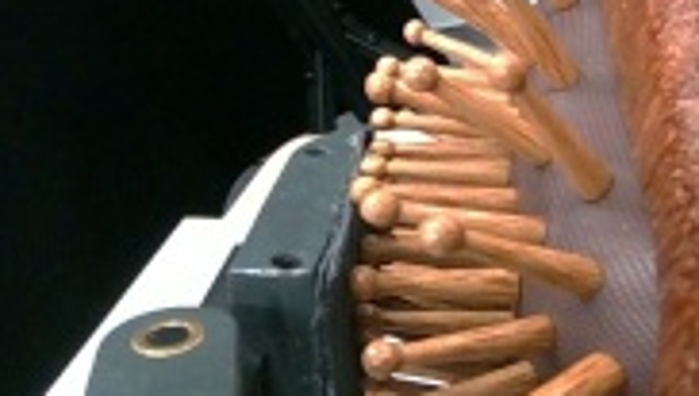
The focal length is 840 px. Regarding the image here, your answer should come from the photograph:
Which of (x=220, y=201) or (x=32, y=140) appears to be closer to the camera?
(x=32, y=140)

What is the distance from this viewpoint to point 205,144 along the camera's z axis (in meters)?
1.54

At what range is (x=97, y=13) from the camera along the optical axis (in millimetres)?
1405

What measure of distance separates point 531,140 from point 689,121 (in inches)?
1.04

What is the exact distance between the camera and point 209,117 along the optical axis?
60.53 inches

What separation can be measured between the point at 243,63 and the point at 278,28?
0.325ft

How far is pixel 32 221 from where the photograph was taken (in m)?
1.36

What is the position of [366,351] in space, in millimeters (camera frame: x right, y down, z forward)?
(2, 16, 87)

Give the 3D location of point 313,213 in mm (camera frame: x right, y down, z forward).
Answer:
(-4, 2, 93)

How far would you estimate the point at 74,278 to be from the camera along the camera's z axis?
140.6 centimetres

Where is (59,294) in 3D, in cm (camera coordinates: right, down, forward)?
(-44.2, 14.6, 138.8)

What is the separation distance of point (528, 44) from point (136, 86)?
4.651 ft

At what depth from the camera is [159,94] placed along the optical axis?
147.6 cm

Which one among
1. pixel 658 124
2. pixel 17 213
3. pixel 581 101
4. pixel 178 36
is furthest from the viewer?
pixel 178 36

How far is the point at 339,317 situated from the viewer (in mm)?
86

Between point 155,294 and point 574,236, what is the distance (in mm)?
476

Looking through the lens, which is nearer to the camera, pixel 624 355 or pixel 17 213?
pixel 624 355

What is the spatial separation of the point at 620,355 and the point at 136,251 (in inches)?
56.97

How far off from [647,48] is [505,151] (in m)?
0.03

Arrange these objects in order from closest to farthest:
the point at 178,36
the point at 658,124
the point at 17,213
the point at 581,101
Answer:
1. the point at 658,124
2. the point at 581,101
3. the point at 17,213
4. the point at 178,36

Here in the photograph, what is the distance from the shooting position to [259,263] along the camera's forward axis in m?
0.08

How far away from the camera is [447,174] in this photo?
0.10 m
